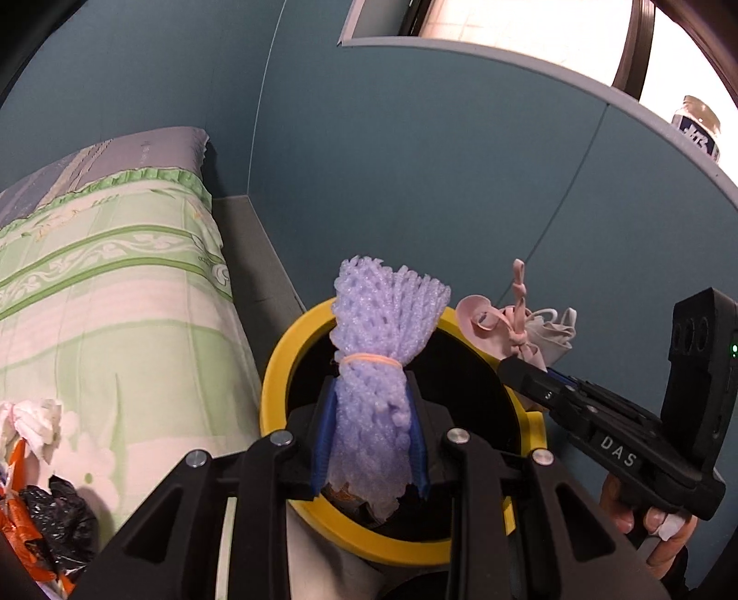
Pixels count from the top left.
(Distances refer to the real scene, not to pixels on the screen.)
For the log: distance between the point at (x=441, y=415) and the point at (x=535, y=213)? 31.2 cm
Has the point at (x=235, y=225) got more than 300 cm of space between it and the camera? no
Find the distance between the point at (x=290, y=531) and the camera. 15.8 cm
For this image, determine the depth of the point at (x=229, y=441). 18.9 cm
